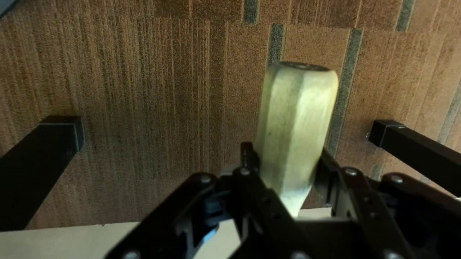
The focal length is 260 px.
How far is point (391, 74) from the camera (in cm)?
111.0
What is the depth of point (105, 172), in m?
1.025
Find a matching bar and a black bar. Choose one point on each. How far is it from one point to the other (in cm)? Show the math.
Matching bar: pixel (417, 150), depth: about 100.4 cm
Black bar: pixel (39, 158), depth: about 68.1 cm
Gap in the image plane: about 120.0 cm
Depth gap = 100.4 - 68.1 = 32.3 cm
Distance = sqrt(gap in the image plane^2 + depth gap^2) = sqrt(120.0^2 + 32.3^2) = 124.3 cm
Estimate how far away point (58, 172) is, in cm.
75.1
